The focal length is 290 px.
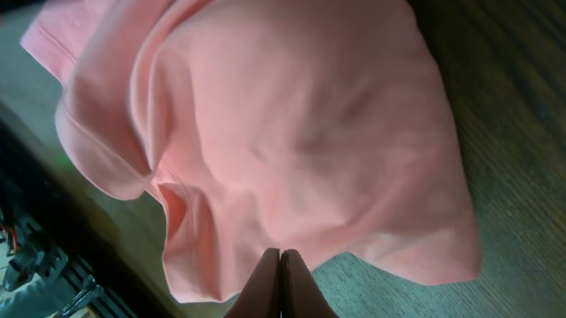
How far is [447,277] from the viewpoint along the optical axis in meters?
0.13

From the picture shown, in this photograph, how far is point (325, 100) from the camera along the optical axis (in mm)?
111

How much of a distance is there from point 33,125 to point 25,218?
0.283ft

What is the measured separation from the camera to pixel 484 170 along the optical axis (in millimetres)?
143

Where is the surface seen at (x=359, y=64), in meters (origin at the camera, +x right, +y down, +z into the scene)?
(0.030, -0.036, 0.109)

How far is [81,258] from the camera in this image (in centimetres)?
26.8

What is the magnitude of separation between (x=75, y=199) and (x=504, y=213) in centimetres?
33.9

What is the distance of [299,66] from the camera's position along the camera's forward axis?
0.355 ft

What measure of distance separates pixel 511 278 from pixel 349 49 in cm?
15.3

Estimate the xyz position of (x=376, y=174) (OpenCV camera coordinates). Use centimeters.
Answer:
(3.9, 0.7, 11.7)

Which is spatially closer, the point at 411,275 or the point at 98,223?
the point at 411,275

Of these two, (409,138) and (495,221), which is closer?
(409,138)

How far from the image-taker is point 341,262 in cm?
19.0

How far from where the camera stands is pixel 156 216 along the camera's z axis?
24.0 centimetres

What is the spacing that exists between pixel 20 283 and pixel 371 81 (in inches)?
14.84

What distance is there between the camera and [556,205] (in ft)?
0.45

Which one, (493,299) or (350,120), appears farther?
(493,299)

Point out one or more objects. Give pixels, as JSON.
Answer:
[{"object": "shirt", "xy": [292, 124]}]
